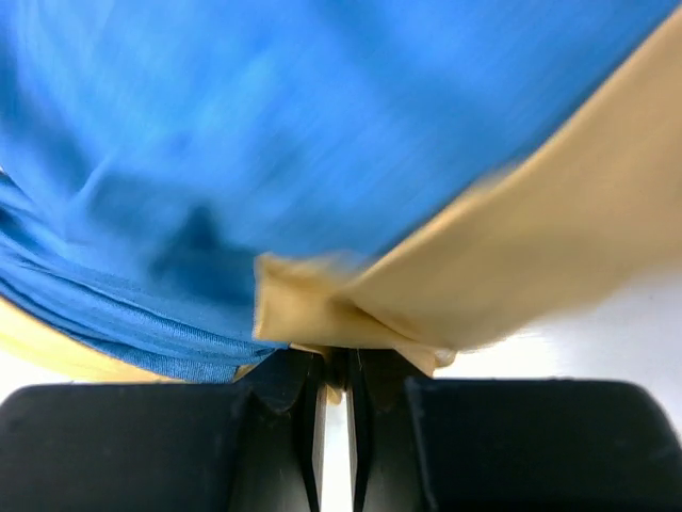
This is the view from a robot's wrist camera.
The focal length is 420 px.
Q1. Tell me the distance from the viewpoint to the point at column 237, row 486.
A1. 1.5 in

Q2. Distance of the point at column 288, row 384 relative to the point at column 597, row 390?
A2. 2.2 in

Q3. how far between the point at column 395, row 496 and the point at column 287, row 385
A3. 1.5 in

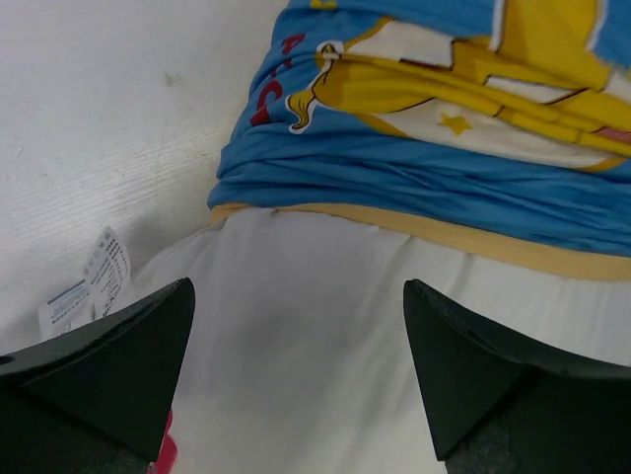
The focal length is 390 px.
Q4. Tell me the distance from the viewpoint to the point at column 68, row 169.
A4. 12.1 in

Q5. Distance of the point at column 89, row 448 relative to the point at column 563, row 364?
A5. 3.7 in

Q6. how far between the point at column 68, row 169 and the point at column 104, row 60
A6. 3.5 in

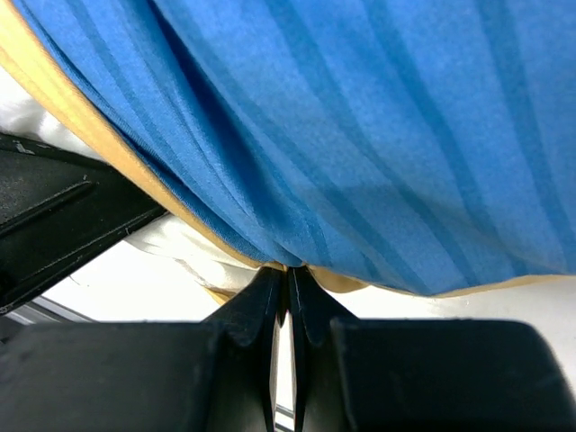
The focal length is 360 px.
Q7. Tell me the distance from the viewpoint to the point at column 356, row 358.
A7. 1.2 in

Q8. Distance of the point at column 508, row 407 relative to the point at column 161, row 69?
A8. 3.2 in

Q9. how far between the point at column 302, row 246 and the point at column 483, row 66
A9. 2.7 in

